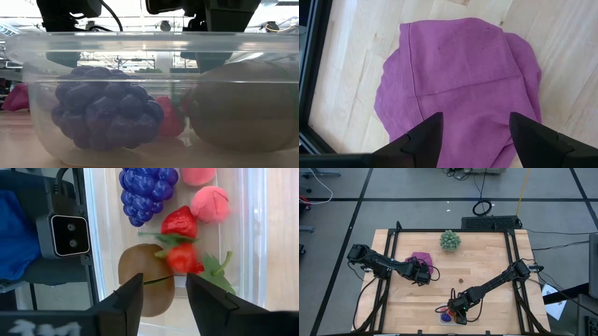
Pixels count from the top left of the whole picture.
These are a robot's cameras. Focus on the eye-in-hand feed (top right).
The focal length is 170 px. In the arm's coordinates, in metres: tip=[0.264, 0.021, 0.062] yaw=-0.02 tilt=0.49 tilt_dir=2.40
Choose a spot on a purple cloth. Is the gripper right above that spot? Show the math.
Purple cloth: pixel (461, 86)
Where the gripper would land: (493, 110)
Offset right in the image ≈ -0.031 m
Offset up in the image ≈ 0.023 m
Image right, in the arm's axes = (cos(yaw), sin(yaw)) = (cos(-0.02), sin(-0.02)) = (1.000, -0.020)
Image up, in the arm's axes = (-sin(yaw), cos(yaw)) = (0.020, 1.000)
Move = offset right · image right + offset up · image up = -0.031 · (1.000, -0.020) + 0.023 · (0.020, 1.000) = (-0.031, 0.024) m
New position = tip + move = (0.264, 0.021) + (-0.031, 0.024) = (0.233, 0.045) m
Distance to move = √((-0.031)² + 0.024²) = 0.039 m
Lined up (within 0.02 m)? 0.039 ≥ 0.02, so no
